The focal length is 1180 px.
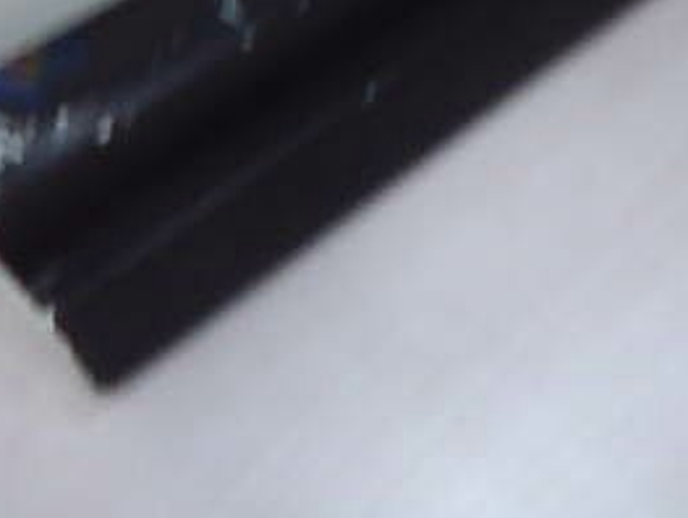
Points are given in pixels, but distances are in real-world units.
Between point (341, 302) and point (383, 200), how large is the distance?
0.026m

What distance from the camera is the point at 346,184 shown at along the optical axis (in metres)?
0.244

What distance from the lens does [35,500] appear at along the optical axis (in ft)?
0.744

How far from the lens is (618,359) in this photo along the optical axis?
0.225m

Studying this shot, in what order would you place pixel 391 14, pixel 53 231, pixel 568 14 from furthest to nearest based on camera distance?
pixel 568 14 → pixel 391 14 → pixel 53 231

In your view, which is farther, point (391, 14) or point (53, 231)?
point (391, 14)

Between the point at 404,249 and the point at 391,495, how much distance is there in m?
0.052

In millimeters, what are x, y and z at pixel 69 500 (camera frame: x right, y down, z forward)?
(-48, 43, 226)

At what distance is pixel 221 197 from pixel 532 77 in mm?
81

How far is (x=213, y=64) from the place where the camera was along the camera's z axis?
0.217m

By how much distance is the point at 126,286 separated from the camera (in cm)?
22.1

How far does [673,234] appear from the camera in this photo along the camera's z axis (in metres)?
0.238

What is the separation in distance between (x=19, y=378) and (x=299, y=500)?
2.39 inches

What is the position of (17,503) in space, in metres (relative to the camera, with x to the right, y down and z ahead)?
(-0.057, 0.044, 0.227)

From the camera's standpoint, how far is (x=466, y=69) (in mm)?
247

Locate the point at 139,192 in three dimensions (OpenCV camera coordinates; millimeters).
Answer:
(-36, -12, 221)

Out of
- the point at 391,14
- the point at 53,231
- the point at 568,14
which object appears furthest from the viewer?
the point at 568,14

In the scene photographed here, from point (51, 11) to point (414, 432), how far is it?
98 millimetres

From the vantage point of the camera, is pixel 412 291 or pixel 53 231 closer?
pixel 53 231

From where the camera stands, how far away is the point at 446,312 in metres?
0.236

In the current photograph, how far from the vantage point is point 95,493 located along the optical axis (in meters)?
0.226

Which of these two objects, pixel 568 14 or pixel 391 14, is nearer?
pixel 391 14

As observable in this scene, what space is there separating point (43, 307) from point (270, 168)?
46 millimetres
